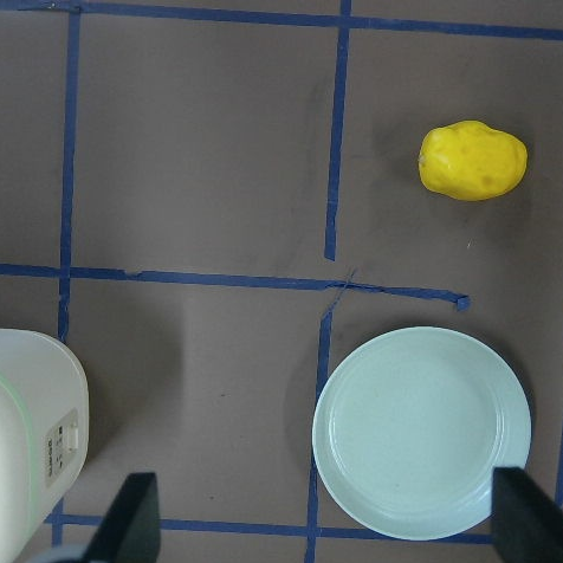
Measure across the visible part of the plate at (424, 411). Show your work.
Real size ≈ 20.0 cm
Edges: (356, 520), (481, 343)
Apparent size = √((481 - 356)² + (520 - 343)²) = 217 px
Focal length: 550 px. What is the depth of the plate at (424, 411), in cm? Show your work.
Distance = focal length · real size / apparent size = 550 · 20.0 / 217 = 50.7 cm
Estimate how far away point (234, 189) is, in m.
0.506
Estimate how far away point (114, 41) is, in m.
0.495
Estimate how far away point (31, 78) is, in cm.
49.6
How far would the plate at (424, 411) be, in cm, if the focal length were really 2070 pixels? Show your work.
Distance = focal length · real size / apparent size = 2070 · 20.0 / 217 = 190.8 cm
